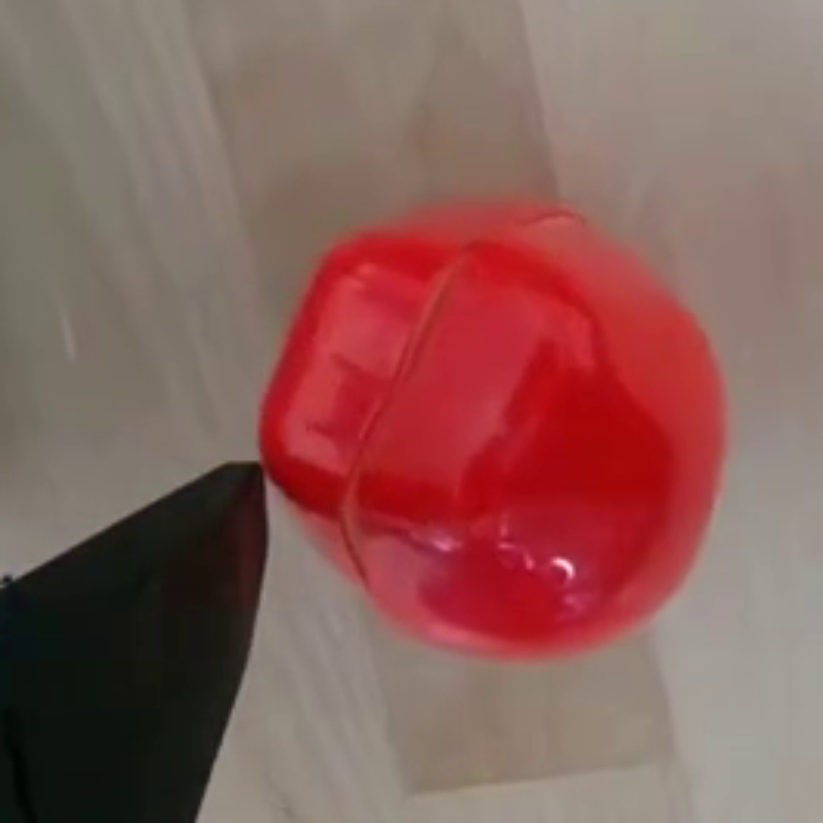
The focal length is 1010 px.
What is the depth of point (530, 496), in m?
0.100
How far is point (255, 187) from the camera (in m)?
0.150
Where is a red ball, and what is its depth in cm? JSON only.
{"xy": [493, 431], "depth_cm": 9.9}
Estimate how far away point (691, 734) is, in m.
0.165
